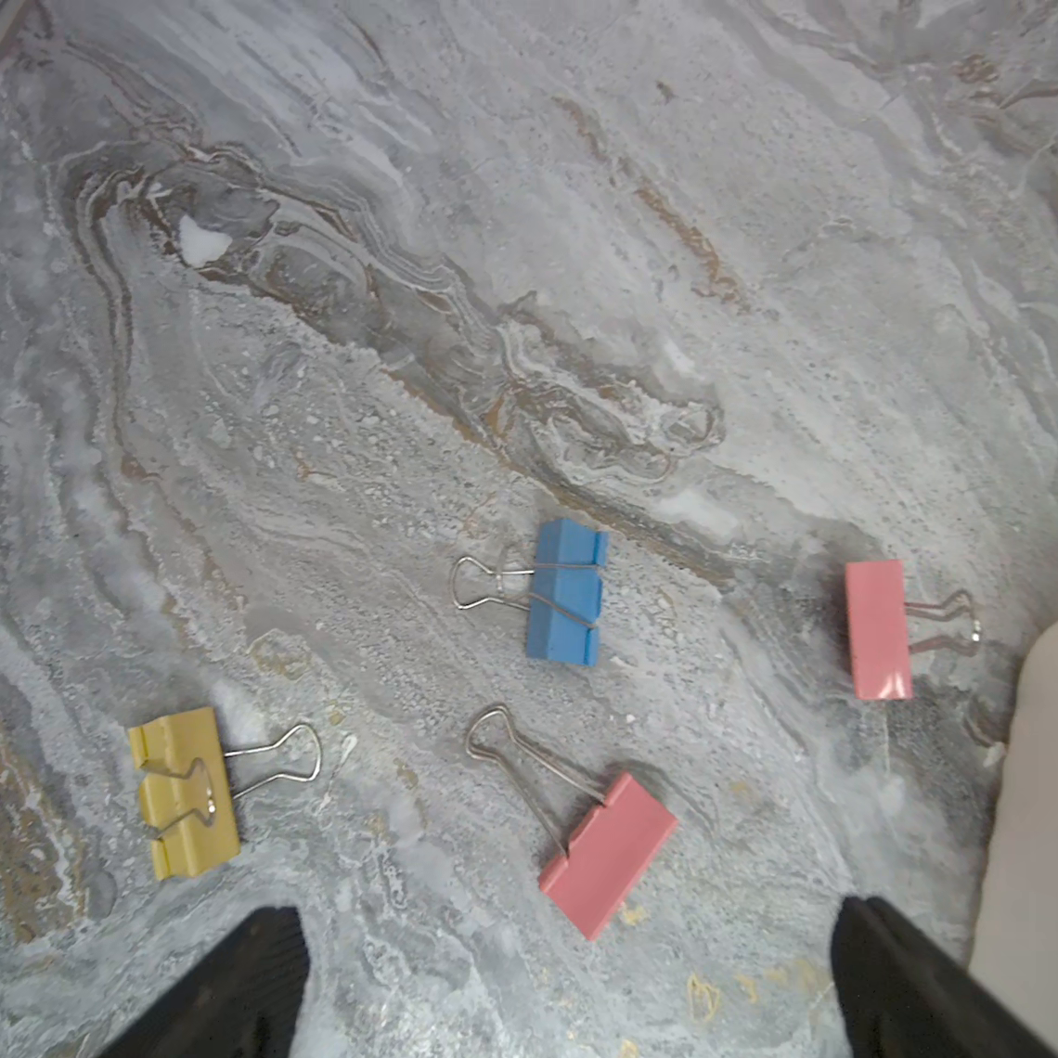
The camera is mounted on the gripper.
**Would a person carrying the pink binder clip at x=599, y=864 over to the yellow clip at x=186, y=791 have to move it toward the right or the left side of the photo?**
left

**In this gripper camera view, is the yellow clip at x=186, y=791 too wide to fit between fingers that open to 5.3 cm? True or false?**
false

